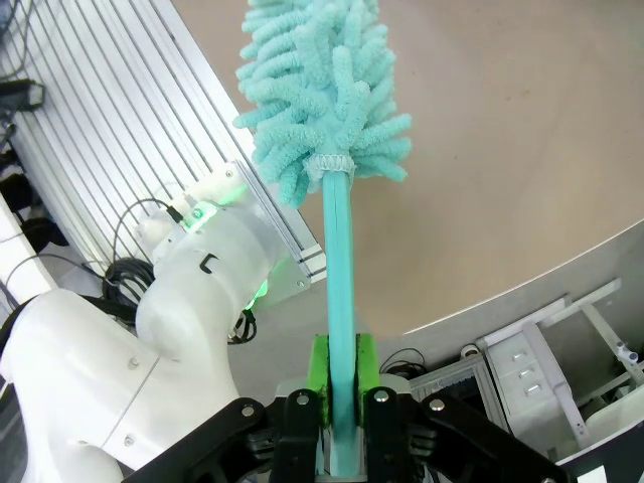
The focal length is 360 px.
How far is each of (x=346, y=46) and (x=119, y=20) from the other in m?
0.55

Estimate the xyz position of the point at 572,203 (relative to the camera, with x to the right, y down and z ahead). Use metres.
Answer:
(0.308, -0.056, 0.367)

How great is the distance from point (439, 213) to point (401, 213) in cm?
4.3

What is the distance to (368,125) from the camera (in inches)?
5.01

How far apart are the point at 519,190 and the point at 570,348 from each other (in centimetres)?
154.1

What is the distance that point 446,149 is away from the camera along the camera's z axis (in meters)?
0.36

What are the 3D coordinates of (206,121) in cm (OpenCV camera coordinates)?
(-17.1, -19.2, 50.3)

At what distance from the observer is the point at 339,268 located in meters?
0.12

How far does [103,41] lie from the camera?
17.72 inches

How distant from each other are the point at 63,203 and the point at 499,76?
0.75 metres

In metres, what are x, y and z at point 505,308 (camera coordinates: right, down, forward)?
(0.779, 0.248, 1.377)

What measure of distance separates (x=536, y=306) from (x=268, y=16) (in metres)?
1.59

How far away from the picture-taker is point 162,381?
28.1 centimetres

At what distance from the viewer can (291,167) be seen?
0.13 metres

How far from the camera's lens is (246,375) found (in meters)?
1.70

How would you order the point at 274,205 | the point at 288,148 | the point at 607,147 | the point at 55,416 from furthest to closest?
1. the point at 274,205
2. the point at 607,147
3. the point at 55,416
4. the point at 288,148

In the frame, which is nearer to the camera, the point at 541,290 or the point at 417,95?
the point at 417,95

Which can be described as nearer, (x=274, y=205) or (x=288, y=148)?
(x=288, y=148)

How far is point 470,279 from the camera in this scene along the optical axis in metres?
0.42

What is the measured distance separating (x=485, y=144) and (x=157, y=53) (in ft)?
1.57

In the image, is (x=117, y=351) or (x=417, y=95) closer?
(x=117, y=351)

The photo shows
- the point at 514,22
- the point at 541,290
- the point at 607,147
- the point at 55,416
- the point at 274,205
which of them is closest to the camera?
the point at 55,416

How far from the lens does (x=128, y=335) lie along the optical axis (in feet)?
0.99
